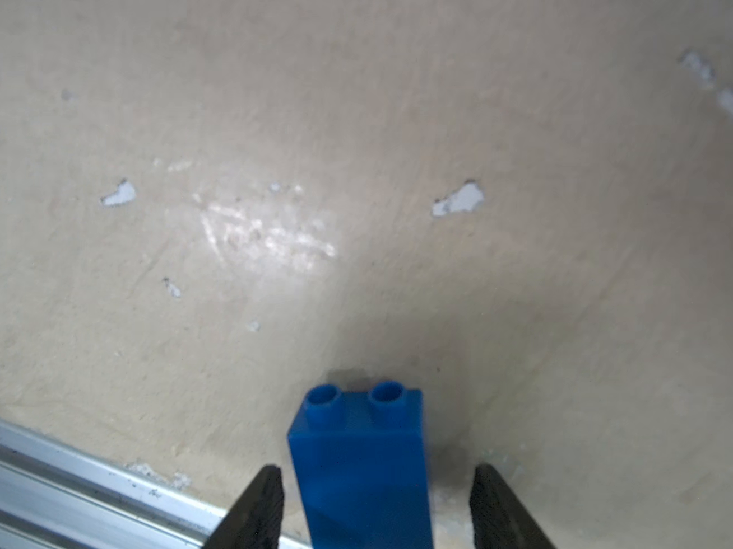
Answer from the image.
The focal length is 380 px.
Prompt: What's the camera depth reading for the spot at pixel (302,183)?
Response: 3.4 inches

Prompt: What's the camera depth reading for the spot at pixel (107,461)?
Response: 4.8 inches

Prompt: What's the camera depth reading for the spot at pixel (408,127)?
Response: 3.1 inches

Prompt: What's the camera depth reading for the spot at pixel (163,301)?
Response: 4.0 inches

Prompt: What's the camera depth reading for the spot at pixel (245,248)?
Response: 3.6 inches

Prompt: What's the camera depth reading for the spot at pixel (36,315)?
Response: 4.3 inches

Prompt: Distance of the spot at pixel (245,248) relative to the spot at pixel (163,301)?
Response: 1.1 inches

Prompt: depth from camera for the spot at pixel (343,33)
Response: 3.0 inches

